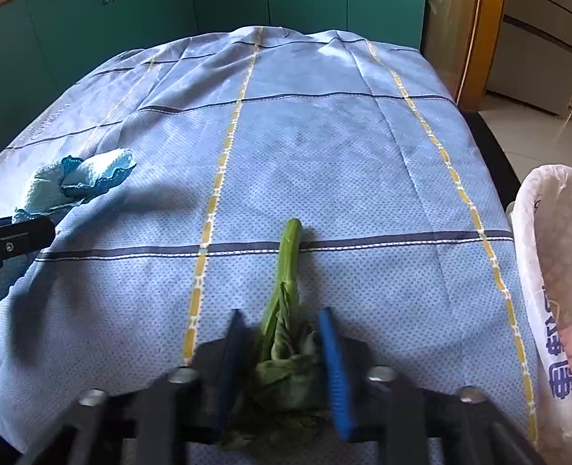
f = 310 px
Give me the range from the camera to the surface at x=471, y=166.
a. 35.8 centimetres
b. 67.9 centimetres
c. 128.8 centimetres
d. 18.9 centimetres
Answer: d
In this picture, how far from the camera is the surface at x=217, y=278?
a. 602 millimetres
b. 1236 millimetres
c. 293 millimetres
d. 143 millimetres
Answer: d
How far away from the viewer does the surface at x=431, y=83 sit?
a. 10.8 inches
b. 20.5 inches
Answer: a
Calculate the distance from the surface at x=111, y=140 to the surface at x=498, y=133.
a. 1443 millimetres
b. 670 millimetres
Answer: a
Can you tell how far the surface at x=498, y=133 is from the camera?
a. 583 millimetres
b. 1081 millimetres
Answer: b
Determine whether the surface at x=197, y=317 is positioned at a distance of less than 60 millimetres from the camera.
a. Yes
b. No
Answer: b
